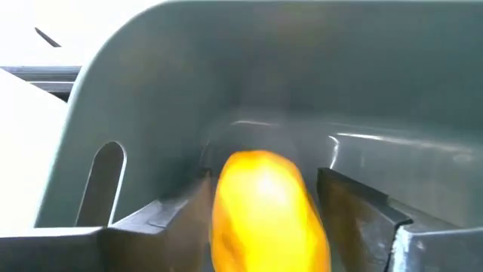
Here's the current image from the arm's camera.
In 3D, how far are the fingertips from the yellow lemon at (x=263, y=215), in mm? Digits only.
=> 19
